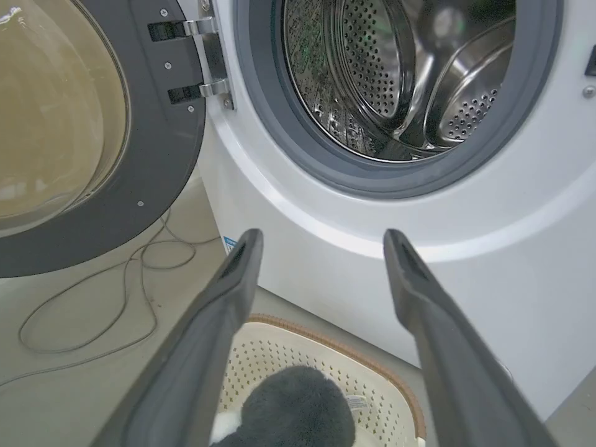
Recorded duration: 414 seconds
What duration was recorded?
The recorded duration was 414 seconds.

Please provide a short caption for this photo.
Gripper before an open washing machine

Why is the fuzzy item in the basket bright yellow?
It is dark gray, not yellow.

how far between the door at pixel (163, 156) and the white front-loading washing machine at pixel (480, 218)
approx. 40.4 cm

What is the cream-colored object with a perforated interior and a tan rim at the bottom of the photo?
It is a basket.

